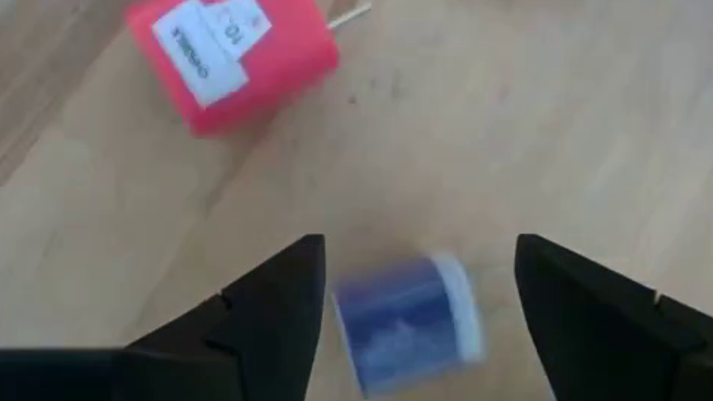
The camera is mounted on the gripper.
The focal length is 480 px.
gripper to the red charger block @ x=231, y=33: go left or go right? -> Left.
